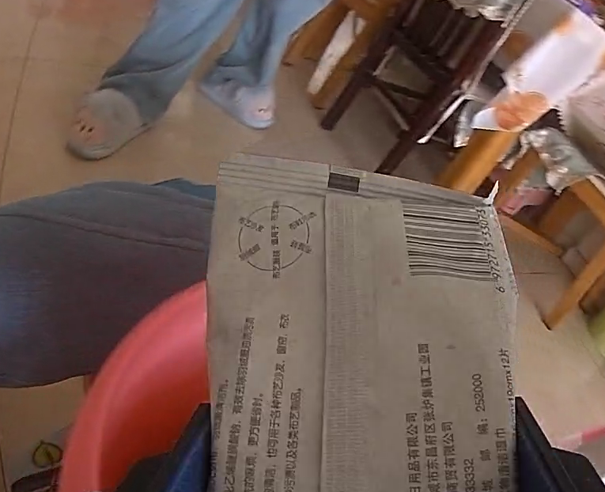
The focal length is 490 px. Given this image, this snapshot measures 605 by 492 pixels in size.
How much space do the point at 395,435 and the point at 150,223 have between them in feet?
0.722

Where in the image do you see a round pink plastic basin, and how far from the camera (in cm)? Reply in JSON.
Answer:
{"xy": [147, 370], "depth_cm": 18.4}

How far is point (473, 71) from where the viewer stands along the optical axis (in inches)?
44.54

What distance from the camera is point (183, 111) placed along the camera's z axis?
1291mm

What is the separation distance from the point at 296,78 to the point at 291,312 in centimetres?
181.5

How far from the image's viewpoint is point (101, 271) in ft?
0.860

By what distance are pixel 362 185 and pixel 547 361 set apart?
4.312 feet

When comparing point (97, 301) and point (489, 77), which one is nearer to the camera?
point (97, 301)

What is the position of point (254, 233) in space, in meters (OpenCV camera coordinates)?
(-0.013, -0.003, 0.132)

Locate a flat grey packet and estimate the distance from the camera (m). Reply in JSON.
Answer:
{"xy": [353, 402], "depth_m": 0.103}

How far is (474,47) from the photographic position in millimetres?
1091

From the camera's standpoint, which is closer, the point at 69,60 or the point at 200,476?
the point at 200,476

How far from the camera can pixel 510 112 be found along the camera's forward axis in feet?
3.811

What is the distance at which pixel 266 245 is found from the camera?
129 mm

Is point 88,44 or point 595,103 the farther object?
point 88,44

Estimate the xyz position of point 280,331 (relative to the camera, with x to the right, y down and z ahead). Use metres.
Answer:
(-0.005, 0.020, 0.114)

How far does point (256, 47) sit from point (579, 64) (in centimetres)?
85.5

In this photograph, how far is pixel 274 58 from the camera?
1.256 m

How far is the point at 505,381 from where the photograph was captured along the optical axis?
0.102 meters
